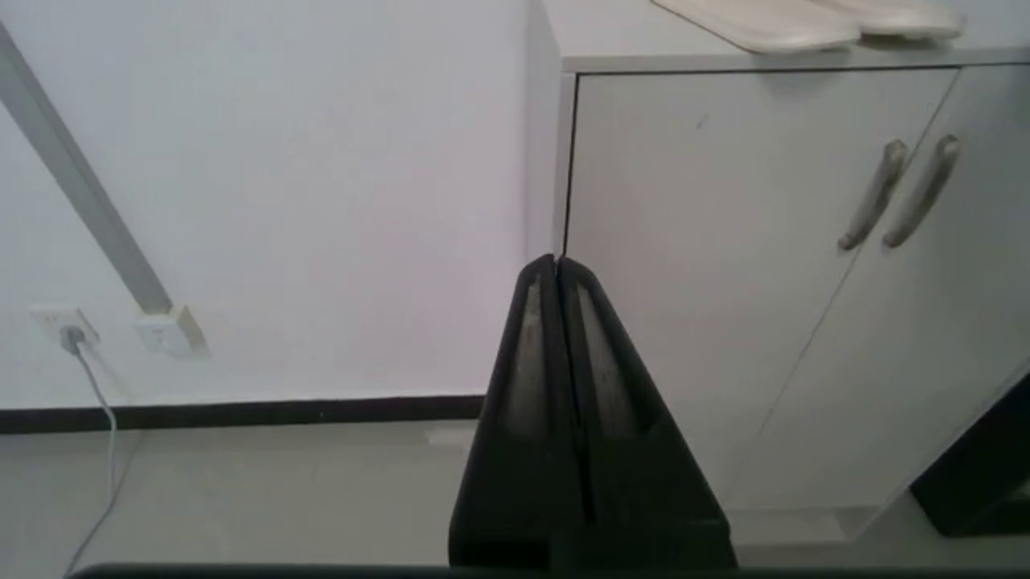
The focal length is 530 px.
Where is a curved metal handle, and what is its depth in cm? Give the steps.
Location: (950, 147)
Edge pixels: (893, 248), (957, 138)
Span in the image = √((957 − 893)² + (248 − 138)²) = 127 px
True span ≈ 7.9 cm
Depth = focal length × true span / span in the image = 530 × 7.9 / 127 = 33.0 cm
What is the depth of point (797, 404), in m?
0.499
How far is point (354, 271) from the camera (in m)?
0.670
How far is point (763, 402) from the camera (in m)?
0.496
